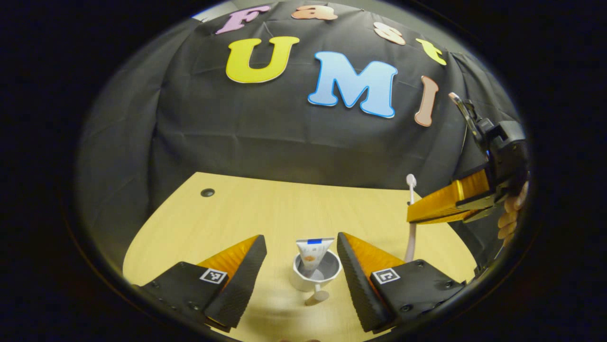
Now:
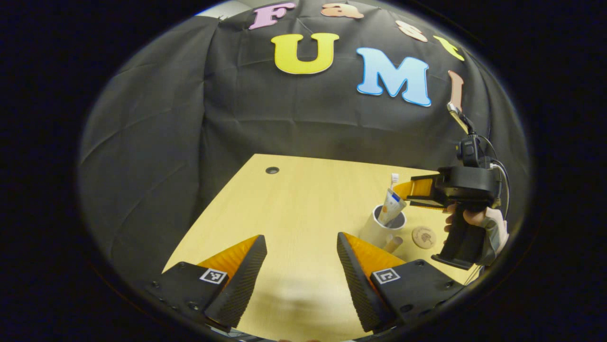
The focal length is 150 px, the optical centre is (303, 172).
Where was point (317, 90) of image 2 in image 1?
[262, 101]
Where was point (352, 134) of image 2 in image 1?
[298, 152]
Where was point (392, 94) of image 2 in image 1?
[349, 104]
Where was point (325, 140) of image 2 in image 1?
[268, 159]
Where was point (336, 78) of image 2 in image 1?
[287, 86]
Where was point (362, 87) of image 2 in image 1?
[313, 96]
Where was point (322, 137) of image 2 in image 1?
[265, 154]
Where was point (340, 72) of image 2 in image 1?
[293, 80]
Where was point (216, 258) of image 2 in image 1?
on the gripper
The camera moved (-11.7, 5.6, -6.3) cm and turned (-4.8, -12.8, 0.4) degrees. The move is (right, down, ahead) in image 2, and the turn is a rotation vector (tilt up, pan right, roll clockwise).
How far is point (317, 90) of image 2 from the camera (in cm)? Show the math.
Match in image 1: (262, 101)
Lens distortion: too large to triangulate
Depth ≈ 61.8 cm
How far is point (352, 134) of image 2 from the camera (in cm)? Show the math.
Match in image 1: (298, 152)
Lens distortion: too large to triangulate
Depth ≈ 69.1 cm
